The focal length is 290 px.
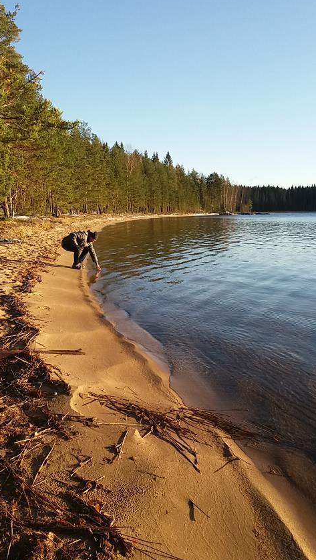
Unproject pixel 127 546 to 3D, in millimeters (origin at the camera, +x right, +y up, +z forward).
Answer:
(-226, -1961, 2198)

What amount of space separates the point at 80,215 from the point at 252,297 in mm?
49355

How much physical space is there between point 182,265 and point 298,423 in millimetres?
12836

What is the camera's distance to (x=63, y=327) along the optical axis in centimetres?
695

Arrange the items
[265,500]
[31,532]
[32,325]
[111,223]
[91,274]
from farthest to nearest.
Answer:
1. [111,223]
2. [91,274]
3. [32,325]
4. [265,500]
5. [31,532]

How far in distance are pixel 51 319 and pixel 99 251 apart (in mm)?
15331

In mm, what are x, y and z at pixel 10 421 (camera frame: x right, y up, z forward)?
(-1701, -1632, 3393)

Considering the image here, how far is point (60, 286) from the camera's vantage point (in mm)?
10919

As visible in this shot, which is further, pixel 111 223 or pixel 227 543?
pixel 111 223

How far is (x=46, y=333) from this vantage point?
626cm

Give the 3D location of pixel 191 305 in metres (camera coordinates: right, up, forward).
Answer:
(1.10, -0.84, 9.62)

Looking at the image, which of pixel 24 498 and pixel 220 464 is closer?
pixel 24 498

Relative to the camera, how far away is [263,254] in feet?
72.0

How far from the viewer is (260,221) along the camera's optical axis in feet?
249

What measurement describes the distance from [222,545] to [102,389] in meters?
2.48

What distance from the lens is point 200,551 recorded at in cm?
233

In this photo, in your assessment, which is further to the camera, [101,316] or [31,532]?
[101,316]

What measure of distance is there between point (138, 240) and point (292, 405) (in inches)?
980

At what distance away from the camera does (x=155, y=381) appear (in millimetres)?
5090

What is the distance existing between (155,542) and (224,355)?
420 centimetres

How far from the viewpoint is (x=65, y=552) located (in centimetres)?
212

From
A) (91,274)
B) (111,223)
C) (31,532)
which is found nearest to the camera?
(31,532)

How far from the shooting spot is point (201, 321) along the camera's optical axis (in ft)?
26.8
